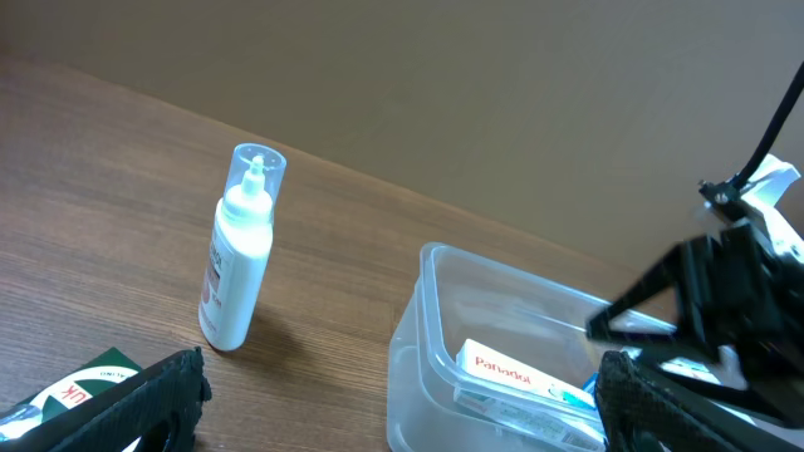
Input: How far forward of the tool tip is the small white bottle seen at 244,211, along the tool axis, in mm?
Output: 145 millimetres more.
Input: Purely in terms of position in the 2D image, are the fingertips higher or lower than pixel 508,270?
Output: The fingertips are lower in the 2D image.
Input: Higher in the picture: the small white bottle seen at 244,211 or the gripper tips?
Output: In the picture, the small white bottle seen at 244,211 appears higher than the gripper tips.
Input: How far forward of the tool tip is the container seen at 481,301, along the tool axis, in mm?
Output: 211 millimetres more.
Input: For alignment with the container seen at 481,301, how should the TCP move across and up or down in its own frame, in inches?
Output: In gripper coordinates, pointing the fingers straight at the container seen at 481,301 calls for a shift of 2.6 inches to the right and 5.4 inches down.
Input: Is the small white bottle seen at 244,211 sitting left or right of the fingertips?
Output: Left, judging by the image.
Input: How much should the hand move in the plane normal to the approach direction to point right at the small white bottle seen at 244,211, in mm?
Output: It's 92 millimetres to the left and 24 millimetres down in the gripper's frame.
